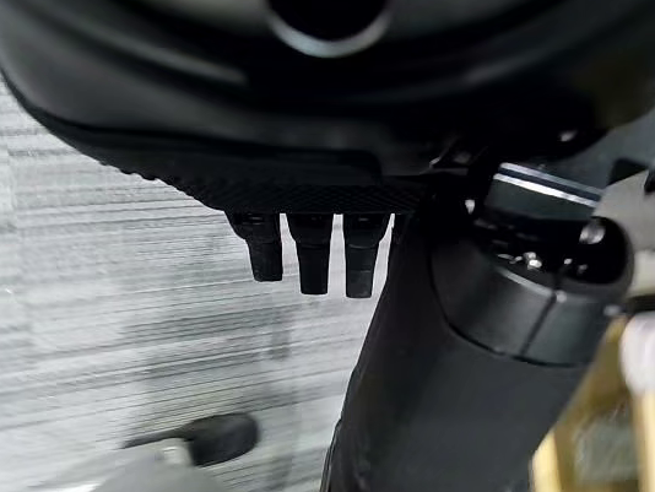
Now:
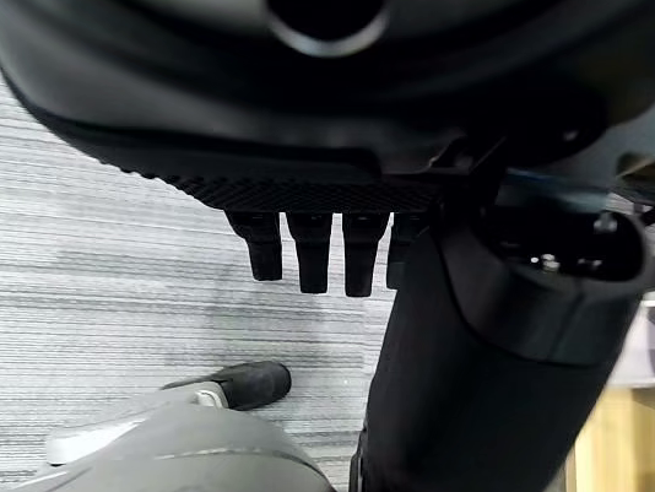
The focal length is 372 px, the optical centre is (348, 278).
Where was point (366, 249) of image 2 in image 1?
on the gripper
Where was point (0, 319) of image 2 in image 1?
[82, 402]
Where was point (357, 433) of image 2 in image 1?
hidden
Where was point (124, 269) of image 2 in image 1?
[185, 332]
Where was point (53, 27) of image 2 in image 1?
on the gripper
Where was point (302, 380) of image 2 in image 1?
hidden
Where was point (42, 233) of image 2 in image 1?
[102, 314]
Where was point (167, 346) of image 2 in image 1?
[239, 395]
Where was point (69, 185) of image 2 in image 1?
[117, 264]
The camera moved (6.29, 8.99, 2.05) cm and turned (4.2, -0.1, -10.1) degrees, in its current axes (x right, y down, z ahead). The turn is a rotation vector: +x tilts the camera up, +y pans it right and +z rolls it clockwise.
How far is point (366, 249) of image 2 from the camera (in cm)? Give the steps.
Match in image 1: it moves with the camera, so can't triangulate
Estimated depth ≈ 14.5 cm
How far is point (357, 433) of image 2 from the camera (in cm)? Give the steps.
Match in image 1: hidden, so can't triangulate
Estimated depth ≈ 58.3 cm
